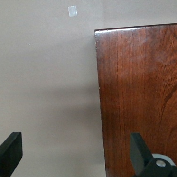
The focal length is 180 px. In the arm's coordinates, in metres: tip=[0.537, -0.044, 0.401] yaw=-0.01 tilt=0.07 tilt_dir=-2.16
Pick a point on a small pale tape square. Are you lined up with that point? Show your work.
Small pale tape square: pixel (72, 11)
Going straight down, the gripper lands at: (89, 68)
Gap right in the image ≈ -0.048 m
Gap up in the image ≈ 0.171 m
Image right, in the arm's axes = (cos(yaw), sin(yaw)) = (cos(-0.01), sin(-0.01)) = (1.000, -0.010)
Image up, in the arm's axes = (-sin(yaw), cos(yaw)) = (0.010, 1.000)
Move = gap right × image right + gap up × image up = -0.048 × (1.000, -0.010) + 0.171 × (0.010, 1.000) = (-0.046, 0.171) m
Target = tip + move = (0.537, -0.044) + (-0.046, 0.171) = (0.491, 0.127) m
Distance to move = √((-0.046)² + 0.171²) = 0.177 m
Lined up (within 0.02 m)? 0.177 ≥ 0.02, so no
